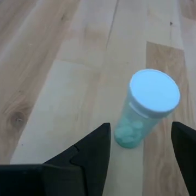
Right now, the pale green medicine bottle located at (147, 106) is 3cm from the gripper tips.
